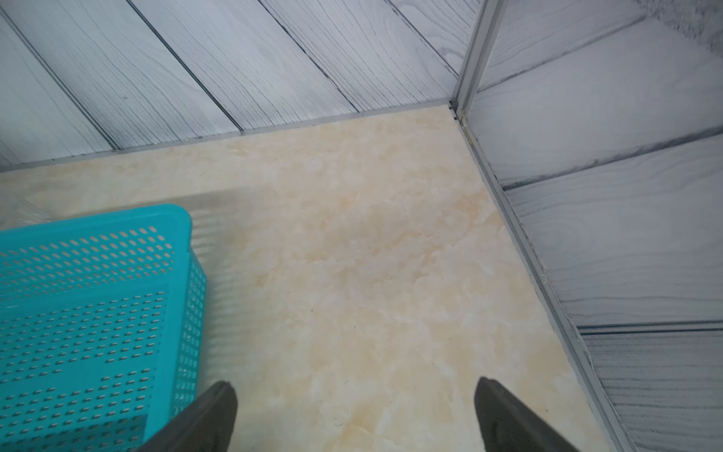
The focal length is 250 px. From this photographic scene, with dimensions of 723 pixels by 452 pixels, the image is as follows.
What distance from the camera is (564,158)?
33.0 cm

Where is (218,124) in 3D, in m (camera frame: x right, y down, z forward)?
(-0.261, -0.203, 0.480)

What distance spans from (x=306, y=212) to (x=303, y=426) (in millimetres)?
250

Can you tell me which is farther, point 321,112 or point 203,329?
point 321,112

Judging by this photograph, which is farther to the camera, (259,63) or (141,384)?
(259,63)

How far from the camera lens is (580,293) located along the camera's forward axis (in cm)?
32.0

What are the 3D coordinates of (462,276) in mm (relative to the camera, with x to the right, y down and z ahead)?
(139, 45, 331)

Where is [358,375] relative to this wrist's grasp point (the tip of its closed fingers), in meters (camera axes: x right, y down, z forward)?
(0.001, 0.093, 0.191)

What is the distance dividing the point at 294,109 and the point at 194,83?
0.536 ft

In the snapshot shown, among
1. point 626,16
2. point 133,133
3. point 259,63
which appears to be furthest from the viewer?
point 133,133

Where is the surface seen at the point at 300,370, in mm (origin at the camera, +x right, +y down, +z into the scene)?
(-64, 140, 290)

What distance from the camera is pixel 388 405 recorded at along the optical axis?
0.273m

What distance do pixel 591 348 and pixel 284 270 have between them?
1.296ft

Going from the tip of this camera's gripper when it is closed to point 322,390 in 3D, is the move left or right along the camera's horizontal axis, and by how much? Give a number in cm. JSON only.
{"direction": "left", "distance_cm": 3.8}

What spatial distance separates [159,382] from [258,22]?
43.4 centimetres

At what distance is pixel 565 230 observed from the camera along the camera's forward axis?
0.335m

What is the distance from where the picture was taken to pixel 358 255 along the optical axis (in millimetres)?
349

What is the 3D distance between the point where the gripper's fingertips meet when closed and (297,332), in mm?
231

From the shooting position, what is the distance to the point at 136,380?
0.951ft

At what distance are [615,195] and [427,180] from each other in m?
0.216

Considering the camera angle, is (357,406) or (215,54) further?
(215,54)

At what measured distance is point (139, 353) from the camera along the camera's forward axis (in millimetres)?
303

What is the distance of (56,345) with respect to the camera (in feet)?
1.025

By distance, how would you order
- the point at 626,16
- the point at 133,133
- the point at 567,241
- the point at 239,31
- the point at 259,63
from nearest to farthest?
the point at 626,16, the point at 567,241, the point at 239,31, the point at 259,63, the point at 133,133

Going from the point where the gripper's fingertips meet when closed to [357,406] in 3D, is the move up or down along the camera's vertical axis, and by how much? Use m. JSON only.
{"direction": "down", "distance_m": 0.118}

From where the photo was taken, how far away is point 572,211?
0.326 meters

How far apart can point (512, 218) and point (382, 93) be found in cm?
30.7
